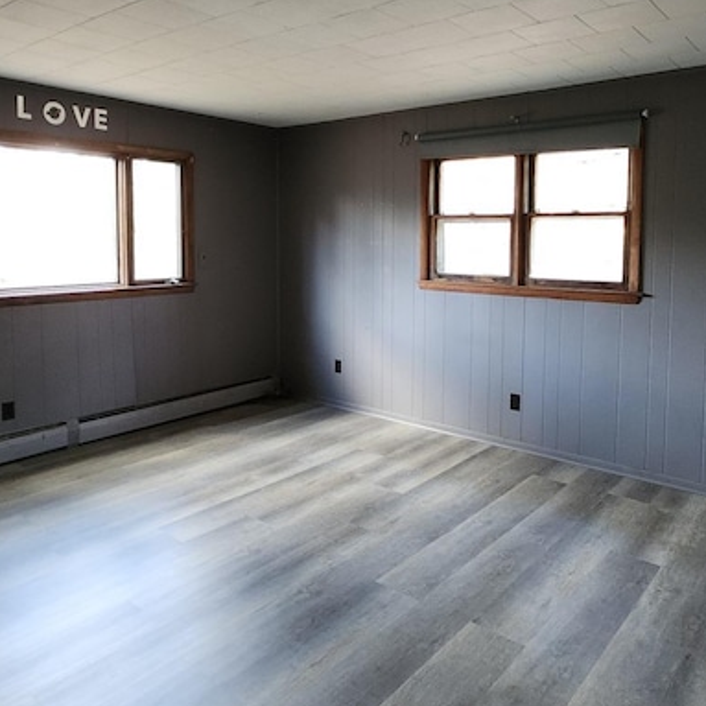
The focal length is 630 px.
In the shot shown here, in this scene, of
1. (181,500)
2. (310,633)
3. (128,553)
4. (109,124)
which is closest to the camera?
(310,633)

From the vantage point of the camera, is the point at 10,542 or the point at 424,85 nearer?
the point at 10,542

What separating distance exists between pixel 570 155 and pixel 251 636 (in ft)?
11.4

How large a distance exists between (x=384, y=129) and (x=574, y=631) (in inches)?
155

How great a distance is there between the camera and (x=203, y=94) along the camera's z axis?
450cm

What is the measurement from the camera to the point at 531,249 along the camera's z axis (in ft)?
14.6

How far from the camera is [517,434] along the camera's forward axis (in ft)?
15.2

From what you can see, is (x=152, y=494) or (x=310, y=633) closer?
(x=310, y=633)

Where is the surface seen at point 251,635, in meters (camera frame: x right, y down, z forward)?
(-0.38, 1.05, 2.54)

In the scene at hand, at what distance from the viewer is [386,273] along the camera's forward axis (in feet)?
17.3

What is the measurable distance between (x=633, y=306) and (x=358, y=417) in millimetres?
2482

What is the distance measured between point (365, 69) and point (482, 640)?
121 inches

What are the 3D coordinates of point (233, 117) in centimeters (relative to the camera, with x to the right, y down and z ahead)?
(-104, -206, 535)

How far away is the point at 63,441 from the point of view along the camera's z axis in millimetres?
4735

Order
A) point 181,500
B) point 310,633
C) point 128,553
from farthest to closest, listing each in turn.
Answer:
point 181,500 → point 128,553 → point 310,633

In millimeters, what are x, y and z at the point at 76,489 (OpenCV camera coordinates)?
(-1656, 797, 3986)

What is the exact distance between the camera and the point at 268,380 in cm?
624

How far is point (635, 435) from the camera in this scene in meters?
4.08

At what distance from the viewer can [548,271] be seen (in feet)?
14.4

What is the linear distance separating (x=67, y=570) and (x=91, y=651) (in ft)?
2.21

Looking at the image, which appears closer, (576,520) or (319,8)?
(319,8)

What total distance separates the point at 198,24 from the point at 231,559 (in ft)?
8.39

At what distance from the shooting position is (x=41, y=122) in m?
4.32
